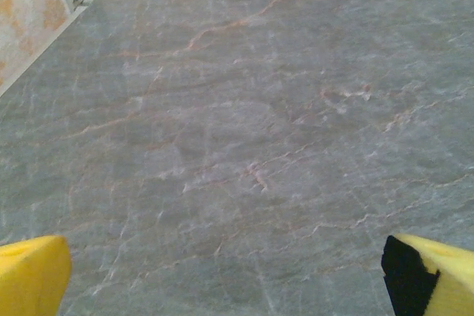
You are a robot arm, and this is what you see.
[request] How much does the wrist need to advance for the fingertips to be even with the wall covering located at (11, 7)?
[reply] About 13 in
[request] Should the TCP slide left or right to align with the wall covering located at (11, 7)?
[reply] Left
